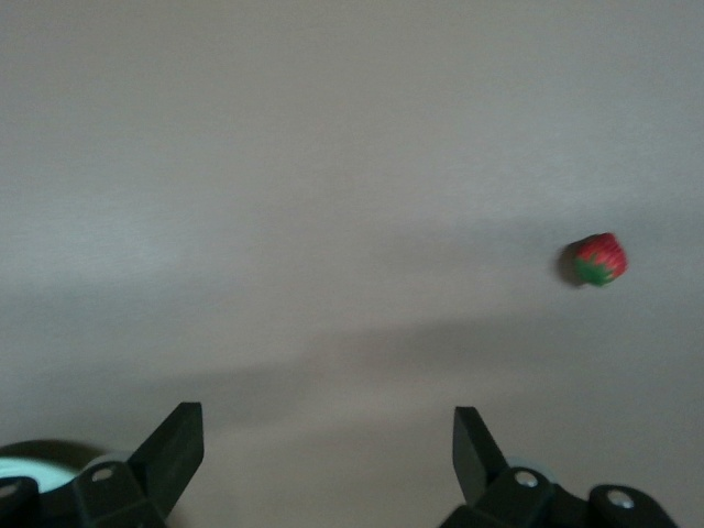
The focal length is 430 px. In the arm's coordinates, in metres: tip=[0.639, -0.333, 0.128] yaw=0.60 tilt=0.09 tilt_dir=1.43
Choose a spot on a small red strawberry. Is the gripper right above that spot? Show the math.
Small red strawberry: at (600, 259)
Spot straight below the gripper: (329, 354)
Offset right in the picture ≈ 0.175 m
Offset up in the picture ≈ 0.063 m
Picture right, in the arm's axes = (cos(yaw), sin(yaw)) = (cos(0.60), sin(0.60)) = (0.825, 0.565)
Picture up, in the arm's axes = (-sin(yaw), cos(yaw)) = (-0.565, 0.825)
Move = offset right × picture right + offset up × picture up = 0.175 × (0.825, 0.565) + 0.063 × (-0.565, 0.825) = (0.109, 0.151) m
New position = tip + move = (0.639, -0.333) + (0.109, 0.151) = (0.748, -0.182) m
Distance to move = √(0.109² + 0.151²) = 0.186 m
Lined up (within 0.02 m)? 0.186 ≥ 0.02, so no
